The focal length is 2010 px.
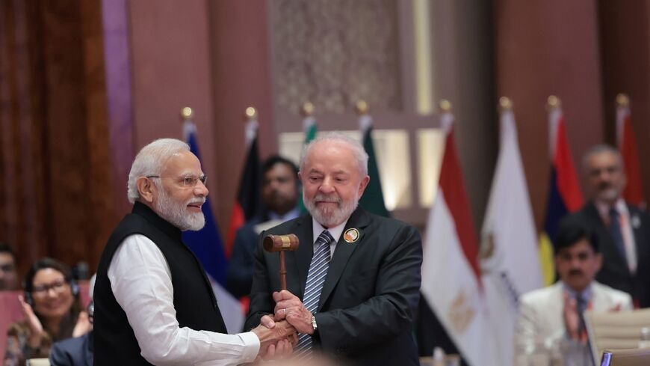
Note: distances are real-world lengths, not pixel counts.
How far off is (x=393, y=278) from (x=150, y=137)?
6.44m

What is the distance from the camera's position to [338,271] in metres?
7.64

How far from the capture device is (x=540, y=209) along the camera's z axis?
1618 centimetres

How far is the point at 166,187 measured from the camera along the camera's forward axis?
723cm

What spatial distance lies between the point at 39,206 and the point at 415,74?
11.6 feet

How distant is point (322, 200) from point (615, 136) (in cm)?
928

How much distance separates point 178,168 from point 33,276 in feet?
11.9

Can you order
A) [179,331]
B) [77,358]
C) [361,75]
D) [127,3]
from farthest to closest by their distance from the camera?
1. [361,75]
2. [127,3]
3. [77,358]
4. [179,331]

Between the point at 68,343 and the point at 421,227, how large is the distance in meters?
7.59

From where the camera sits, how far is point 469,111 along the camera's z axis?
17206mm

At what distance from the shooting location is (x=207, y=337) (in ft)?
22.8

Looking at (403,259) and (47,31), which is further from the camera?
(47,31)

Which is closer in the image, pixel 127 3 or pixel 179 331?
pixel 179 331

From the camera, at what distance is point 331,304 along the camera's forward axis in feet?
24.9

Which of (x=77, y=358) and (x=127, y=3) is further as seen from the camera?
(x=127, y=3)

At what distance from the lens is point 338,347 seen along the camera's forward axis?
735 cm

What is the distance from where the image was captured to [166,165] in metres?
7.24

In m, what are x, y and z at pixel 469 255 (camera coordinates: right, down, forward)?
(1.01, 0.50, 14.00)

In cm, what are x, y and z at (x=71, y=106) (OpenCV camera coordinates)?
(-190, -57, 1508)

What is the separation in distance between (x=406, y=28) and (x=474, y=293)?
3540mm

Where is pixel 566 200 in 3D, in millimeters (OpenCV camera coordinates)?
(1790, 127, 14893)

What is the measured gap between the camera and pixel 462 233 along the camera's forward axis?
555 inches

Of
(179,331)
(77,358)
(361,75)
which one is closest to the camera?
(179,331)
